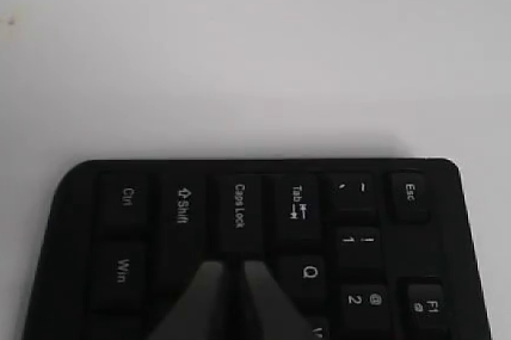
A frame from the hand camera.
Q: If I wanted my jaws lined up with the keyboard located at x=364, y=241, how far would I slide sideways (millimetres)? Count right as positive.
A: +44
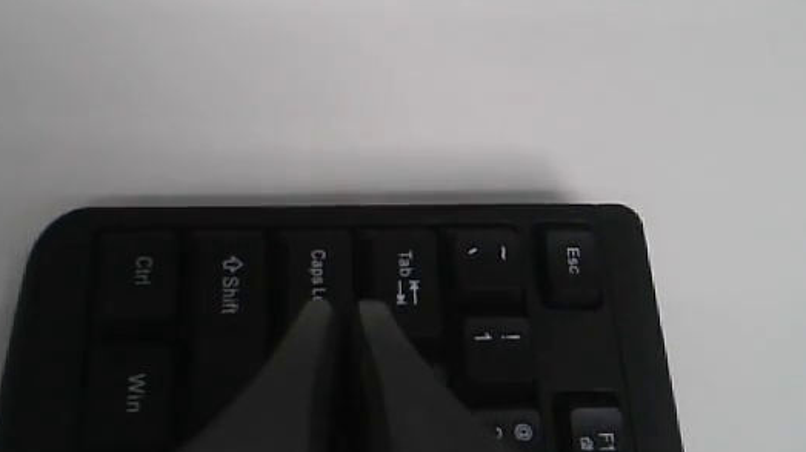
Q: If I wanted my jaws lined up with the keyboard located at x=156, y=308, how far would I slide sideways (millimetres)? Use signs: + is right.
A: -39
